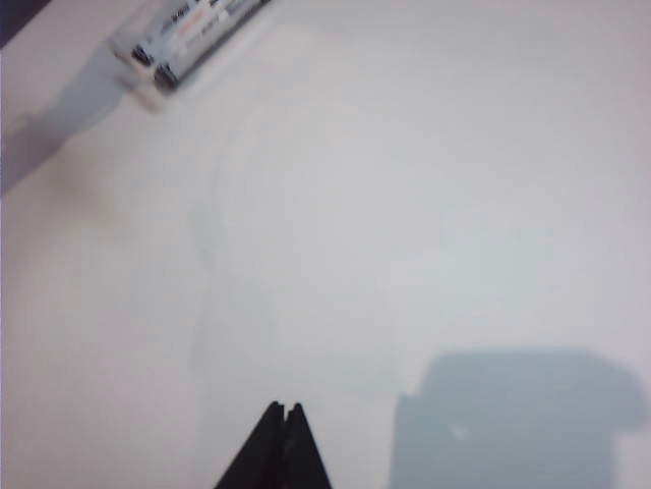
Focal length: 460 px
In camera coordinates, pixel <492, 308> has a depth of 8.5 inches.
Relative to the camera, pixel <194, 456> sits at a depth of 9.2 inches.
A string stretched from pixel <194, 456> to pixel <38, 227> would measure 10.4 inches.
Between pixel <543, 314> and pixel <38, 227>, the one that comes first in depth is pixel <543, 314>.
